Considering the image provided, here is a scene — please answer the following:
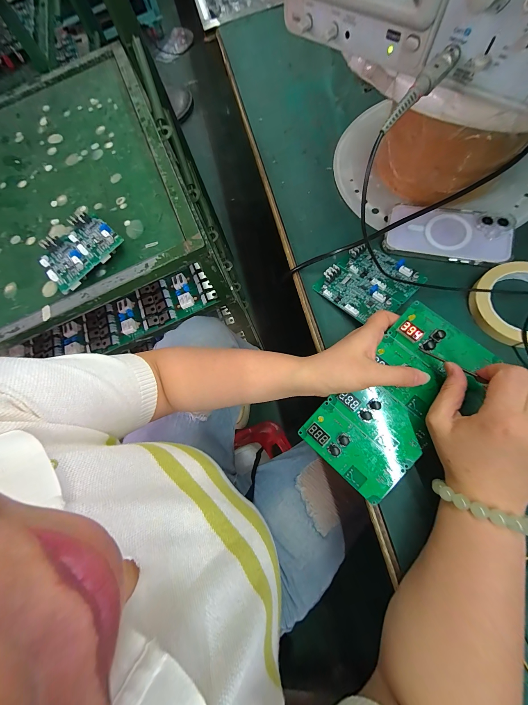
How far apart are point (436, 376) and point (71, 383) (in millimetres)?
352

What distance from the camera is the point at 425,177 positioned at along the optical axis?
345mm

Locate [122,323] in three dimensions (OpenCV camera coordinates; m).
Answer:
(-0.232, -0.047, 0.427)

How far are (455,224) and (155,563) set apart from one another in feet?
1.608

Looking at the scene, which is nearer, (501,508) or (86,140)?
(501,508)

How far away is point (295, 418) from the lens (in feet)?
3.668

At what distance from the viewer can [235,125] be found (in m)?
1.446

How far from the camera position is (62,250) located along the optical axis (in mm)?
357

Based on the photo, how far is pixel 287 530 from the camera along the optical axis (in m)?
0.428

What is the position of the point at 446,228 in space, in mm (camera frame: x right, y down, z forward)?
(244, -165, 347)

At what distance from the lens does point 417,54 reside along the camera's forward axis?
20.2 centimetres

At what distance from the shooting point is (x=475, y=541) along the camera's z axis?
212mm

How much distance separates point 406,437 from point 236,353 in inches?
8.22

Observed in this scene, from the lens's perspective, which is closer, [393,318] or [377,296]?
[393,318]

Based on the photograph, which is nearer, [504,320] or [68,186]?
[504,320]

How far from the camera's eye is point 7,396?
177 mm

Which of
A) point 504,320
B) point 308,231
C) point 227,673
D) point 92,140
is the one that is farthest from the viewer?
point 92,140

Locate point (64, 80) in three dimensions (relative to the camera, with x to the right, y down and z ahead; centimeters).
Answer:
(-38.2, -52.2, 49.8)

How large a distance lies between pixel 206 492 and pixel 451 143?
1.529 feet

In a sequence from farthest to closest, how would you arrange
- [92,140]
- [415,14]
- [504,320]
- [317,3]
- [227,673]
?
[92,140], [504,320], [317,3], [415,14], [227,673]

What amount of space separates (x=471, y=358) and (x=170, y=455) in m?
0.327

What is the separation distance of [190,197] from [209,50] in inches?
72.13

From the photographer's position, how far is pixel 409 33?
0.642ft
